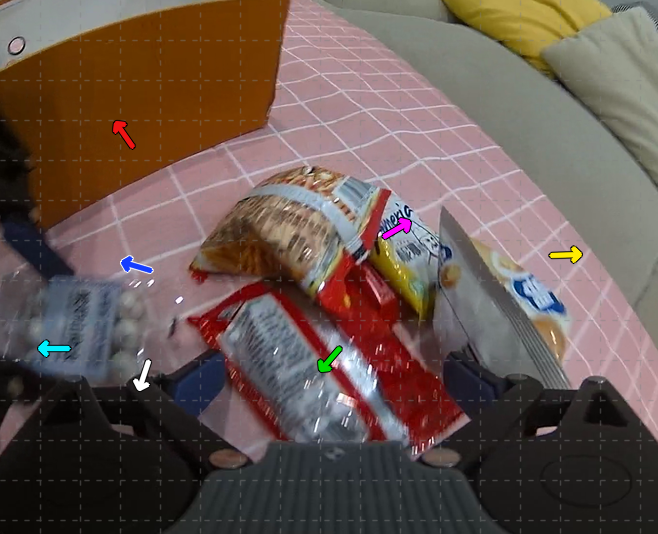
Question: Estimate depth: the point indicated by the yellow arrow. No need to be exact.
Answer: 288mm.

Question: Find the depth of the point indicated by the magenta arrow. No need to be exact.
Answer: 223mm.

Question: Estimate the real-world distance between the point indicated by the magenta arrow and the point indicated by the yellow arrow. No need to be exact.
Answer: 201mm.

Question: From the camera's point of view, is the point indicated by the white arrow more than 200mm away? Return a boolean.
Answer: False

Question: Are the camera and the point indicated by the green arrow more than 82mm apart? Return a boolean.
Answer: True

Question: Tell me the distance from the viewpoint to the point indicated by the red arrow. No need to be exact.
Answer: 175mm.

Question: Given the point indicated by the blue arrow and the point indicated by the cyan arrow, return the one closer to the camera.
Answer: The point indicated by the cyan arrow.

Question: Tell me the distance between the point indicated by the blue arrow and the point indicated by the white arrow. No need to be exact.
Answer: 132mm.

